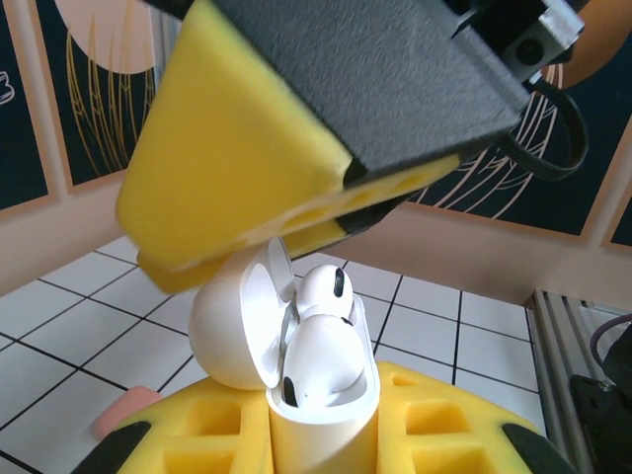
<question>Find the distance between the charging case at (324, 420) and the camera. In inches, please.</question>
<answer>Approximately 2.5 inches.</answer>
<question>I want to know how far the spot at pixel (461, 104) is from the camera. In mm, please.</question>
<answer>It's about 64 millimeters away.</answer>
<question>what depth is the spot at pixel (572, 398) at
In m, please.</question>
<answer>It's 0.460 meters away.</answer>
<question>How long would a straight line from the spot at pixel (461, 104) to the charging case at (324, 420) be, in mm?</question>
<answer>Looks like 57 millimeters.</answer>
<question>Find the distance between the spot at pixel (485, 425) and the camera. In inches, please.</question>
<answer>It's about 2.5 inches away.</answer>
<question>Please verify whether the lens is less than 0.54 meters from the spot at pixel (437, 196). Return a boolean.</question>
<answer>false</answer>
